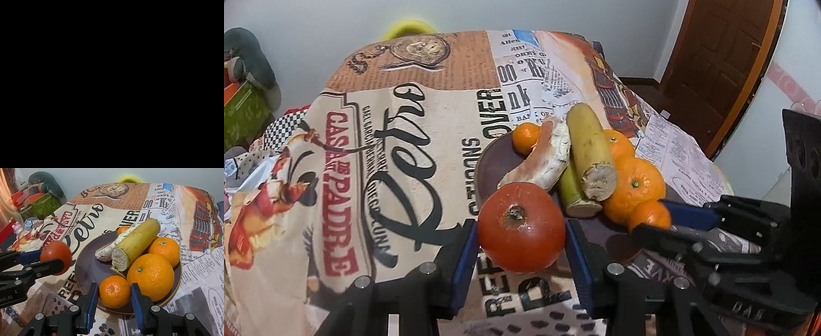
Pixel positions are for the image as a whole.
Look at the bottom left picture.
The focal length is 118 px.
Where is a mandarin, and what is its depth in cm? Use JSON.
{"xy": [114, 294], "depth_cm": 10.5}
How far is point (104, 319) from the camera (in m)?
0.157
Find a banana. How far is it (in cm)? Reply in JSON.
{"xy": [137, 244], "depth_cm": 16.2}
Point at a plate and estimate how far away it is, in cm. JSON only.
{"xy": [86, 269], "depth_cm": 21.3}
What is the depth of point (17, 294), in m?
0.071
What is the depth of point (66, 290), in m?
0.210
